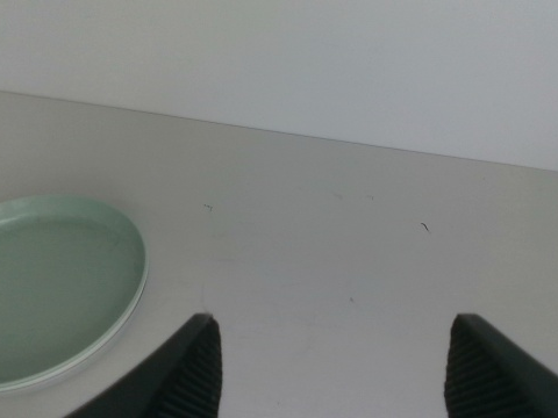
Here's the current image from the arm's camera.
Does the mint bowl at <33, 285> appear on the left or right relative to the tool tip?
left
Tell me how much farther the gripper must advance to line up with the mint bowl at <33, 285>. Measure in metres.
0.288 m
